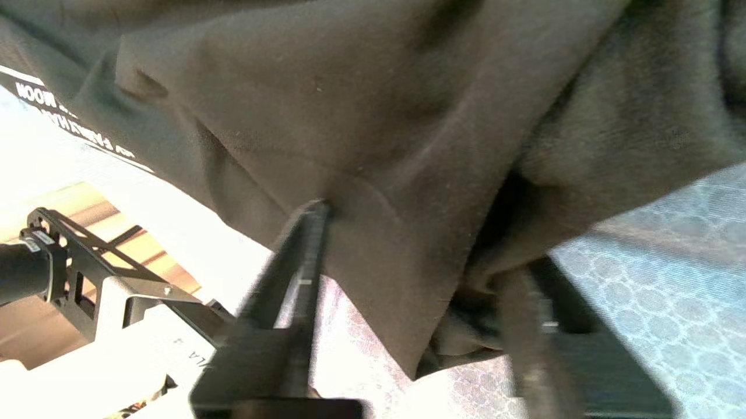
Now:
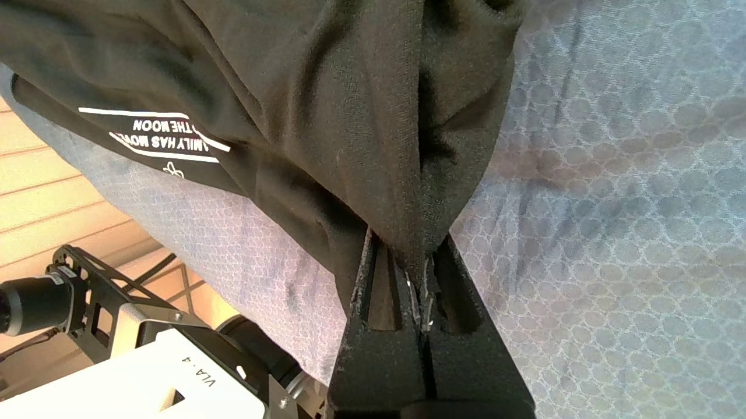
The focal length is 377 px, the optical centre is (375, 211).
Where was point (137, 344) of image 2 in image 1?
[125, 322]
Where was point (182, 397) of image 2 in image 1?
[174, 384]
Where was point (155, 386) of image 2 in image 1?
[148, 368]
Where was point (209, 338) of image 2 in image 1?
[201, 315]
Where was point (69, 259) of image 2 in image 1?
[44, 223]
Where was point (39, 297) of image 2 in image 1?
[14, 267]
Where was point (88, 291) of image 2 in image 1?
[69, 259]
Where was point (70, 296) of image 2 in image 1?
[49, 264]
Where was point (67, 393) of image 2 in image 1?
[47, 384]
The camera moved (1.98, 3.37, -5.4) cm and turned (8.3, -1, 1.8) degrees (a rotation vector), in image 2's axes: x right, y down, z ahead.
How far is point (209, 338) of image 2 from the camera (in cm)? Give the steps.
Same point in image 1: (201, 315)
Lens distortion: small
Without the rotation = (201, 315) rotated by (-8.3, 1, -1.8) degrees = (204, 381)
Shift in y = 381 - 338 = 43 px
Pixels from centre = 381 - 211 = 170 px
Depth = (focal length * move down - pixels from centre * move ahead) / shift = (377 * 3.37 - 170 * (-5.4)) / 43 = (1270.49 - (-918)) / 43 = 2188.49 / 43 = 50.9 cm
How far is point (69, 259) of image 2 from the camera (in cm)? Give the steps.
Same point in image 1: (44, 223)
Lens distortion: small
Without the rotation = (44, 223) rotated by (-8.3, 1, -1.8) degrees = (51, 288)
Shift in y = 288 - 259 = 29 px
Pixels from centre = 288 - 211 = 77 px
Depth = (focal length * move down - pixels from centre * move ahead) / shift = (377 * 3.37 - 77 * (-5.4)) / 29 = (1270.49 - (-415.8)) / 29 = 1686.29 / 29 = 58.1 cm
